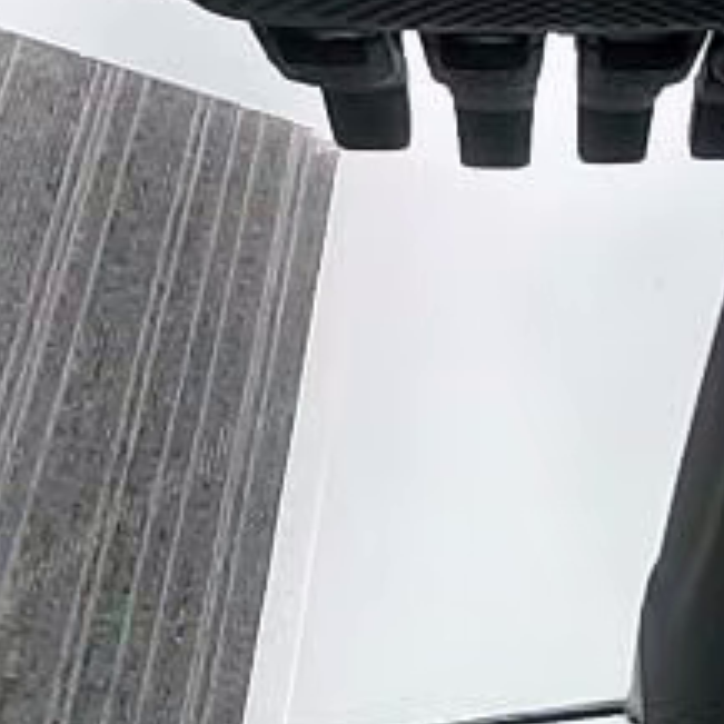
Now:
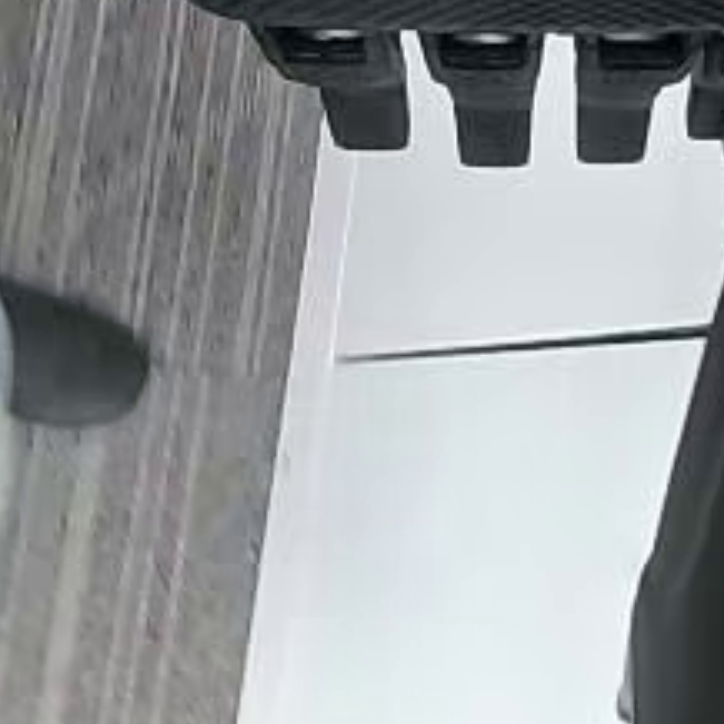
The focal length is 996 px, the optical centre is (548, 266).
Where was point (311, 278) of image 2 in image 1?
[265, 651]
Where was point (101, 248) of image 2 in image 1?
[34, 630]
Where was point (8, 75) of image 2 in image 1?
out of view
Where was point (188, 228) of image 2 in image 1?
[132, 601]
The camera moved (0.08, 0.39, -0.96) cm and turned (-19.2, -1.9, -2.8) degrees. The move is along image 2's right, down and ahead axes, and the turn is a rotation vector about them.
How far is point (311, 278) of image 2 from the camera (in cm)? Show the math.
Same point in image 1: (265, 651)
Lens distortion: small
Without the rotation = (265, 651) rotated by (19.2, 1.9, 2.8) degrees = (308, 286)
Shift in y = 286 - 278 = 8 px, too small to triangulate
Depth by eye ≈ 61.1 cm
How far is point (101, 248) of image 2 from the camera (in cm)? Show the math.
Same point in image 1: (34, 630)
Lens distortion: small
Without the rotation = (34, 630) rotated by (19.2, 1.9, 2.8) degrees = (95, 256)
Shift in y = 256 - 248 = 8 px, too small to triangulate
Depth by eye ≈ 57.8 cm
